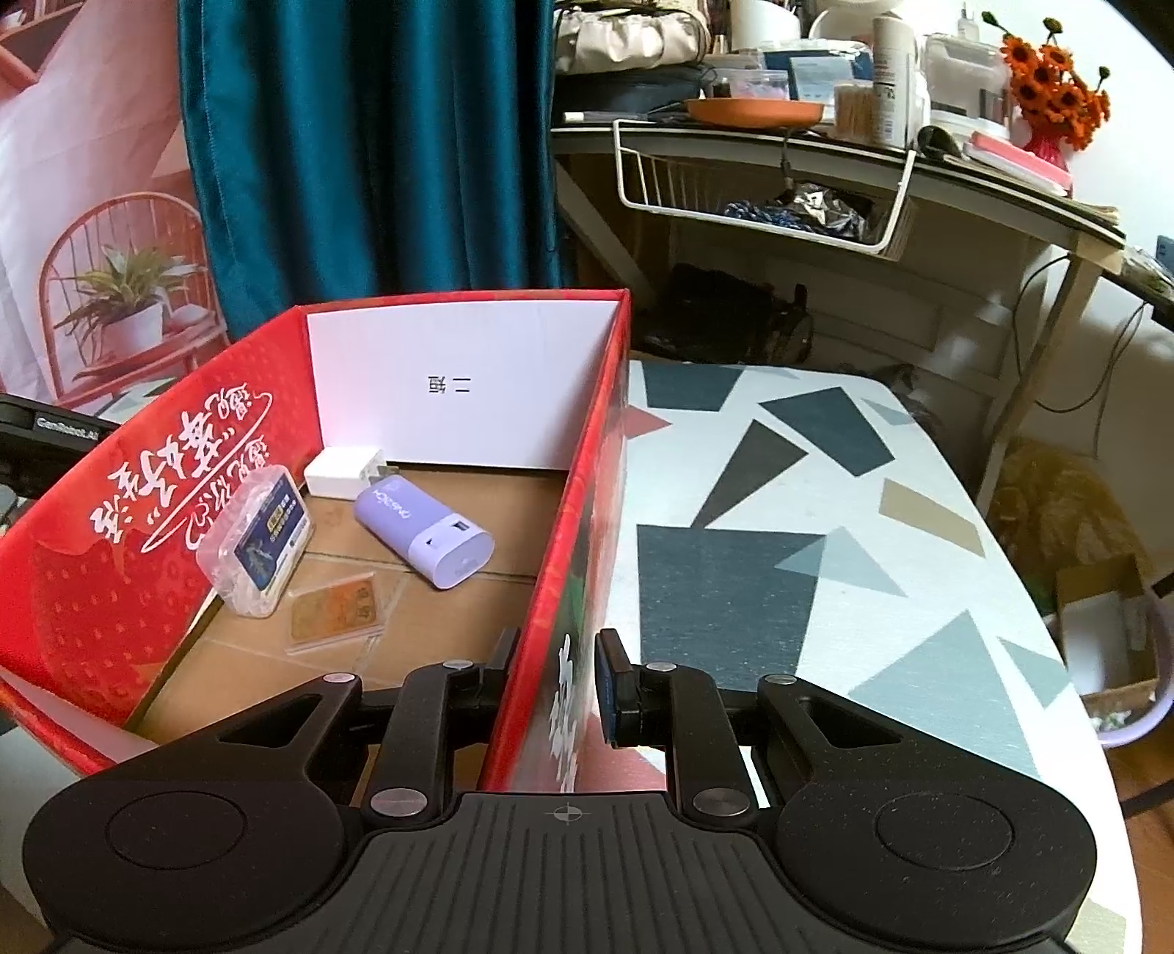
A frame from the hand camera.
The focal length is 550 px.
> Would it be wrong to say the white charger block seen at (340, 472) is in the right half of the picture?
yes
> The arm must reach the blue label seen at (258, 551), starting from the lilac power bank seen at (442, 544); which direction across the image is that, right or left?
left
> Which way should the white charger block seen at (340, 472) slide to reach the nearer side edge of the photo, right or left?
left
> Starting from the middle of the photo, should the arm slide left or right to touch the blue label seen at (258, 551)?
left
